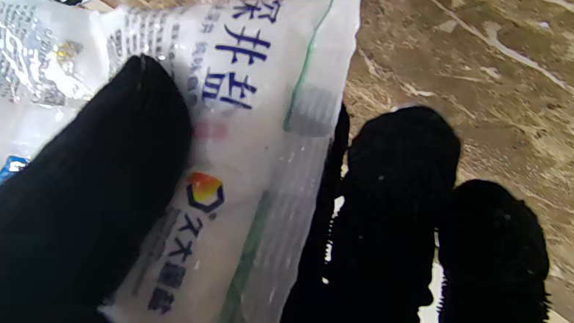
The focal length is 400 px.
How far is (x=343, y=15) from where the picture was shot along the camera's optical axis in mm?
93

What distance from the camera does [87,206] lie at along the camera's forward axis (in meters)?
0.061

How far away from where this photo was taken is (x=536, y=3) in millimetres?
244

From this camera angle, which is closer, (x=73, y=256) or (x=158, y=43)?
(x=73, y=256)

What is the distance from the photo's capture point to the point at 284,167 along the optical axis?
8.7 centimetres

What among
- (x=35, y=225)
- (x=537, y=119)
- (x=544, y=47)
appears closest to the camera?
(x=35, y=225)

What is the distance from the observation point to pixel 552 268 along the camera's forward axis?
0.387 meters

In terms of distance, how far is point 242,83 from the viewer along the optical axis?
0.087 meters

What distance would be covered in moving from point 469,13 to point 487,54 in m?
0.030

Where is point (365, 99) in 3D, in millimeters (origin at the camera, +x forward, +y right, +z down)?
(418, 75, -61)

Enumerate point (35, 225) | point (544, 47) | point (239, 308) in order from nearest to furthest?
point (35, 225), point (239, 308), point (544, 47)

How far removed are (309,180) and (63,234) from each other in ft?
0.163

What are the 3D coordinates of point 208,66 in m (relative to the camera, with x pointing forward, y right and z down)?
(0.087, -0.017, -0.021)

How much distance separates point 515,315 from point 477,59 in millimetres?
239

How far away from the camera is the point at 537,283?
0.312 feet

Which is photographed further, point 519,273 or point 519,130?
point 519,130

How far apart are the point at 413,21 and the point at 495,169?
13.9cm

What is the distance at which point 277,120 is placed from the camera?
8.7 cm

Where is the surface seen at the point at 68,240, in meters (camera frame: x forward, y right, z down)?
(0.058, -0.034, 0.012)

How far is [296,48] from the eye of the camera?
0.090m

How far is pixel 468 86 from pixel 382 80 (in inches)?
3.20
